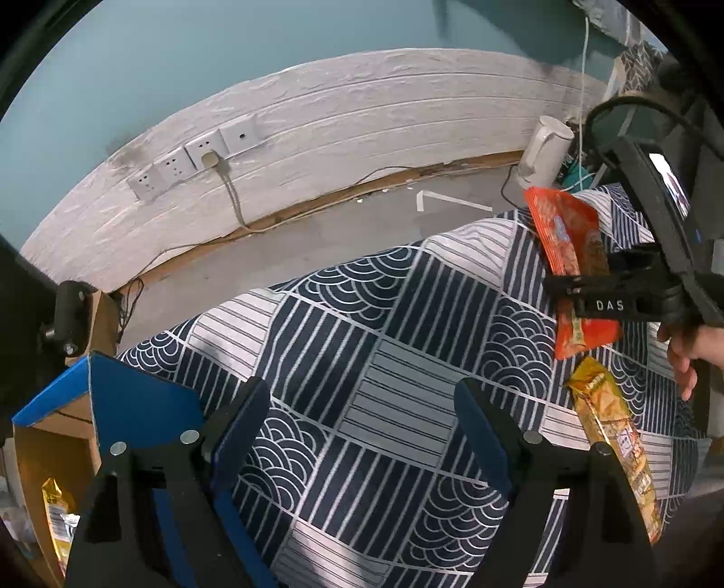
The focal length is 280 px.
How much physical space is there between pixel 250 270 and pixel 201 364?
53.5cm

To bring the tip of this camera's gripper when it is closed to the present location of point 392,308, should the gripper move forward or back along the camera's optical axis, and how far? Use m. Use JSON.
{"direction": "forward", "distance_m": 0.064}

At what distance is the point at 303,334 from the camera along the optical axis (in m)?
0.19

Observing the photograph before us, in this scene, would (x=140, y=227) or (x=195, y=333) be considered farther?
(x=140, y=227)

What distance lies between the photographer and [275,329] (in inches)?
7.44

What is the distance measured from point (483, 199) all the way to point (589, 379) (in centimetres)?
70.7

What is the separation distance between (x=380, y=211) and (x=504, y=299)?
584mm

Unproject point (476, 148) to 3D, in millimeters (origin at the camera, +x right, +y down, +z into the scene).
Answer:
(367, -492, 718)

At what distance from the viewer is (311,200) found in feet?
2.37

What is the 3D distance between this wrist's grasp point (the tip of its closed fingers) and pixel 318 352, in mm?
60

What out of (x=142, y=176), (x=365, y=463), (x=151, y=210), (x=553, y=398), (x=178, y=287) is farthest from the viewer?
(x=178, y=287)

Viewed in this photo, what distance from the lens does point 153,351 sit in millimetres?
196

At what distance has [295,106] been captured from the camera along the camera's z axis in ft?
1.52

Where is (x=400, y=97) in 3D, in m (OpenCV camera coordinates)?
(0.094, -0.488, 0.513)

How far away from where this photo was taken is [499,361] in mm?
187

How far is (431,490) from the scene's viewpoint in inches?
5.79

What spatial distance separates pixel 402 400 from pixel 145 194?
27.46 inches

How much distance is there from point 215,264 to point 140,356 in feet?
1.86

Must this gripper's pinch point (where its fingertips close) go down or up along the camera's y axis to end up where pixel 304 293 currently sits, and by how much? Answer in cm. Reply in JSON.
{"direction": "up", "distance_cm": 4.3}

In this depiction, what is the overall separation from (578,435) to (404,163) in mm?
753

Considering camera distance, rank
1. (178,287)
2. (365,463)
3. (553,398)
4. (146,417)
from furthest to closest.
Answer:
1. (178,287)
2. (553,398)
3. (365,463)
4. (146,417)

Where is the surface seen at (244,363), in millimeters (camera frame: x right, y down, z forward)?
(-85, 44, 190)

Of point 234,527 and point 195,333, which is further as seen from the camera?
point 195,333

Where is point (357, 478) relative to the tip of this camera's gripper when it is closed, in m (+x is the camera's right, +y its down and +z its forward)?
(-0.001, 0.073, 0.018)

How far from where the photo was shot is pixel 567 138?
51.5cm

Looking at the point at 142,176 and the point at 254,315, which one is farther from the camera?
the point at 142,176

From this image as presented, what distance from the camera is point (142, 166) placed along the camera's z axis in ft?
1.36
